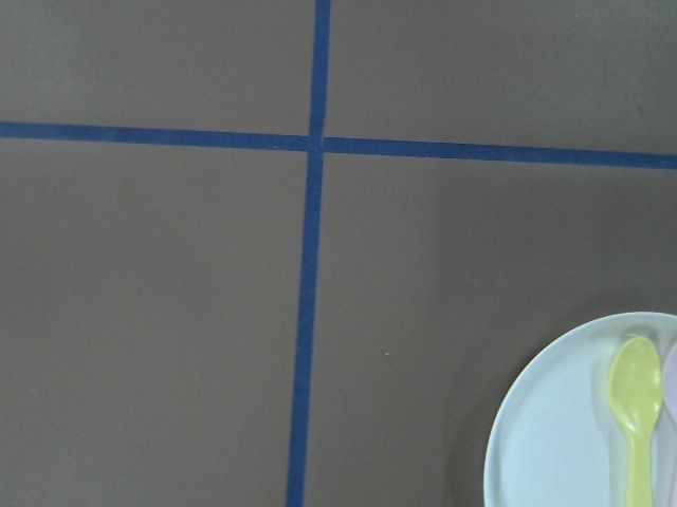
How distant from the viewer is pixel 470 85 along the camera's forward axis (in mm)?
311

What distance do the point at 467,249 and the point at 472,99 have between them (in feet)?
0.313

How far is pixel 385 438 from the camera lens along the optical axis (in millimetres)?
289

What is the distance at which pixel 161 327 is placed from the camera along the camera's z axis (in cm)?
28.8

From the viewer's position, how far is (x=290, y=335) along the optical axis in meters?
0.292

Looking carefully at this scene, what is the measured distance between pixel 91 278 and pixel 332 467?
180 millimetres

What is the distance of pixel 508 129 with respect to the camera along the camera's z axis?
309 millimetres

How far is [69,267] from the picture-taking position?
0.289m

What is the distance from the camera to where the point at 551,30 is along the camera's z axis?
0.316 meters

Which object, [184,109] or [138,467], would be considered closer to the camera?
[138,467]

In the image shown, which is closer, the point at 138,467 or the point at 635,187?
the point at 138,467

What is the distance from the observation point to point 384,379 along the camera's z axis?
0.292m

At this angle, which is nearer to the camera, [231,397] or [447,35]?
[231,397]

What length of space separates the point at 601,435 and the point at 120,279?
300 millimetres

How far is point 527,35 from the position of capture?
0.315 meters

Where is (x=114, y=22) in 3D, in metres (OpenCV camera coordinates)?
(-0.139, -0.145, 0.304)

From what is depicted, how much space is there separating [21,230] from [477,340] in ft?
0.917

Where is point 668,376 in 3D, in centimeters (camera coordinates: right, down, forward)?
(19.7, 7.2, 29.2)

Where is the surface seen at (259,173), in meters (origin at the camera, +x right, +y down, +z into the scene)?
(-0.048, -0.050, 0.299)

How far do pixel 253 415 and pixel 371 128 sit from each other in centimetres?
18.7

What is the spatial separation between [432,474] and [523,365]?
3.33 inches
